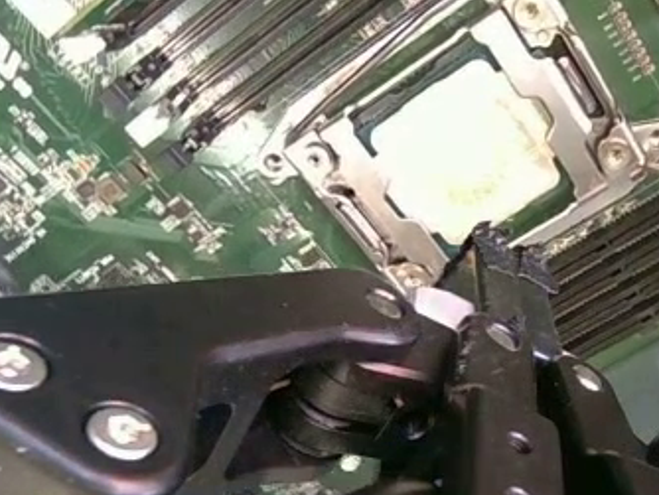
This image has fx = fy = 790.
(1) Camera-to-point at (369, 413) range in centimetres? Format: JSON
Solution: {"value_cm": 11}
(2) Camera-to-point at (318, 334) range in centimetres? Format: JSON
Solution: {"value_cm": 10}
(3) Camera-to-point at (616, 265) range in centimetres? Format: JSON
Solution: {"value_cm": 23}
